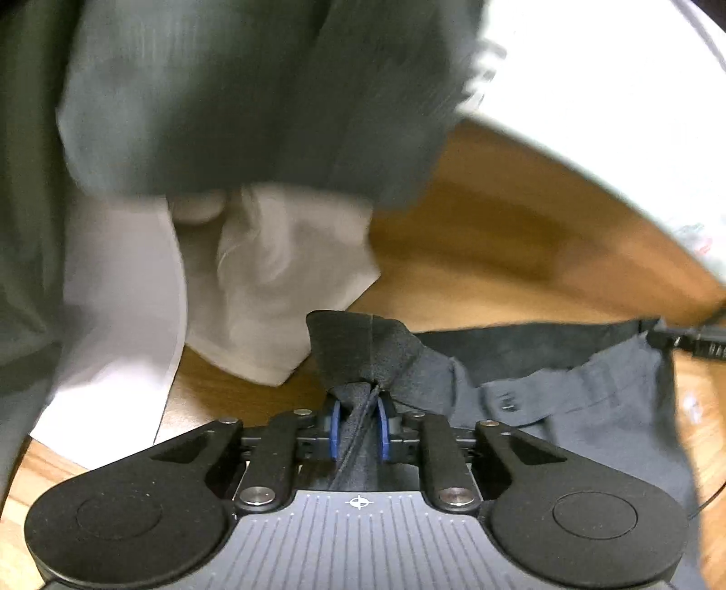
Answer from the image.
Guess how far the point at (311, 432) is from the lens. approx. 0.096 m
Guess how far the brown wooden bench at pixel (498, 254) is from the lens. approx. 0.290 m
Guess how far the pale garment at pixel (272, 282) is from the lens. approx. 0.216 m
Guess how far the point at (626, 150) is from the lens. approx. 0.210 m
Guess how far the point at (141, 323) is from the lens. approx. 0.170 m
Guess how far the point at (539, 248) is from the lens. approx. 0.283 m
